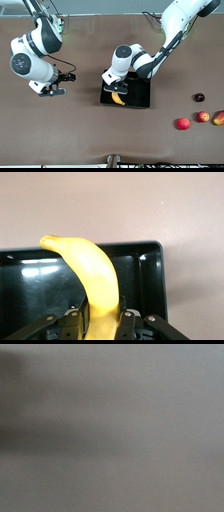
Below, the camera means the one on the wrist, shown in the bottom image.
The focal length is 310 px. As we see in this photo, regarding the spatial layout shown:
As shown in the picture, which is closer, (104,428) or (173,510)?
(104,428)

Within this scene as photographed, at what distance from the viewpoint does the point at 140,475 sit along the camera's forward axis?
0.431 meters

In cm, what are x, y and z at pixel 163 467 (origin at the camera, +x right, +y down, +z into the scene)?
(6.9, 5.4, 42.6)

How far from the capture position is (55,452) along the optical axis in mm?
428

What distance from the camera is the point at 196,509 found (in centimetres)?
44.1

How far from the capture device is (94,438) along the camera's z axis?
1.377 ft

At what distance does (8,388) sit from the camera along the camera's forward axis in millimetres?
407

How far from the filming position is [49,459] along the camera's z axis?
0.432m

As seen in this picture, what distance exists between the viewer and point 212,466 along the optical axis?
1.382ft

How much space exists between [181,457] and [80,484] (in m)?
0.145

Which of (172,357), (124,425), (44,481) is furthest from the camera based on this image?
(44,481)

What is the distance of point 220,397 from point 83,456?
7.59 inches

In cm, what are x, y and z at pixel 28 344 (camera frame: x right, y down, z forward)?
(-10.5, -10.5, 39.0)

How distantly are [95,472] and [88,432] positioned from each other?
0.060m

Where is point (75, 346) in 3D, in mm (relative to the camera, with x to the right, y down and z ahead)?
(-45, -101, 388)

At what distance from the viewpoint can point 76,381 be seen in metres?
0.400

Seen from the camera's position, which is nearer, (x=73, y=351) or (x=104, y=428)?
(x=73, y=351)

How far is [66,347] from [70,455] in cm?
14.3

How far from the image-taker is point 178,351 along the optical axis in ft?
1.259

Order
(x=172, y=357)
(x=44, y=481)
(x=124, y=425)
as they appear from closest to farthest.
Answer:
(x=172, y=357), (x=124, y=425), (x=44, y=481)

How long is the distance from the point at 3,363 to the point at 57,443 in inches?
4.97

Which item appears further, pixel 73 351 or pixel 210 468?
pixel 210 468

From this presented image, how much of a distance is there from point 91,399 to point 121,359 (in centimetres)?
6.2
